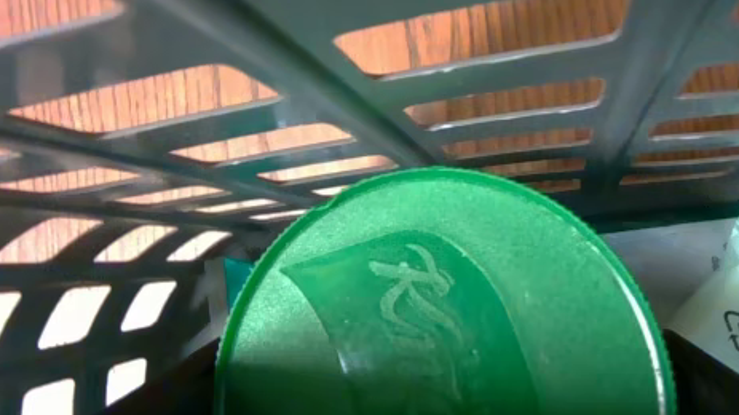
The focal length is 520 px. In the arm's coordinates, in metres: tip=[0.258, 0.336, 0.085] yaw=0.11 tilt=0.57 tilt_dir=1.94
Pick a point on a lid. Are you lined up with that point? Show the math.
Lid: at (441, 337)
Going straight down, the gripper lands at: (442, 359)
Gap right in the image ≈ 0.003 m
Gap up in the image ≈ 0.009 m
Image right, in the arm's axes = (cos(yaw), sin(yaw)) = (cos(0.11), sin(0.11)) = (0.994, 0.110)
Image up, in the arm's axes = (-sin(yaw), cos(yaw)) = (-0.110, 0.994)
Move = gap right × image right + gap up × image up = 0.003 × (0.994, 0.110) + 0.009 × (-0.110, 0.994) = (0.002, 0.009) m
New position = tip + move = (0.258, 0.336) + (0.002, 0.009) = (0.260, 0.345) m
Length of the move = √(0.002² + 0.009²) = 0.009 m
Lined up (within 0.02 m)? 0.009 < 0.02, so yes
